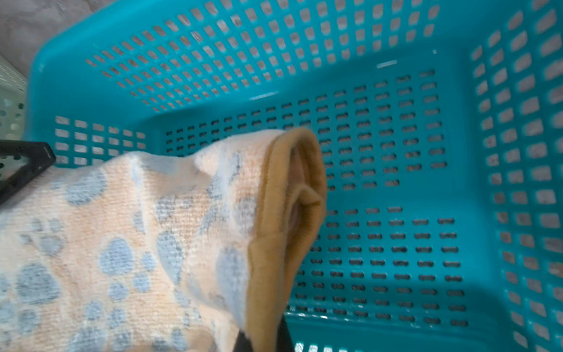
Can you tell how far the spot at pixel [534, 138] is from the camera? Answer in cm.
Maybe 14.0 cm.
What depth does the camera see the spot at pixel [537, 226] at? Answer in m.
Depth: 0.146 m.
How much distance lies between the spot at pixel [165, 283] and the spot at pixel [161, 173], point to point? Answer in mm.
Somewhere around 65 mm.
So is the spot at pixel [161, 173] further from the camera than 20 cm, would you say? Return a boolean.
False
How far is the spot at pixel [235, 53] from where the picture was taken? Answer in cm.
Approximately 18.4 cm.
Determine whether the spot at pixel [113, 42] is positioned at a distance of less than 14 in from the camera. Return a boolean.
True
